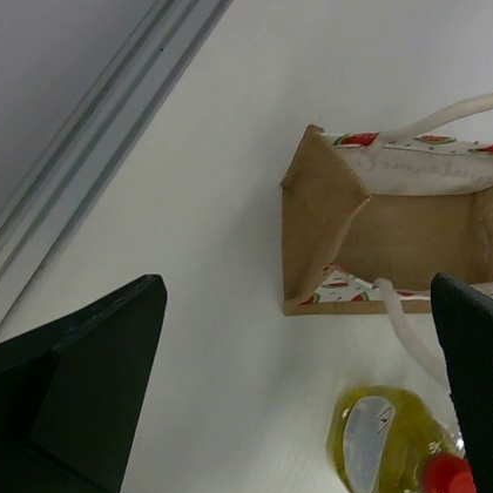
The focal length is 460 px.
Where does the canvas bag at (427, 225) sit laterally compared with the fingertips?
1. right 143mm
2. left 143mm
1
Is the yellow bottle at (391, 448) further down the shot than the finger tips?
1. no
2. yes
2
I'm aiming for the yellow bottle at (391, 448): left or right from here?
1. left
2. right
2
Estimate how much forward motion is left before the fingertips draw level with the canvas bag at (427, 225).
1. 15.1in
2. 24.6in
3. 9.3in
3
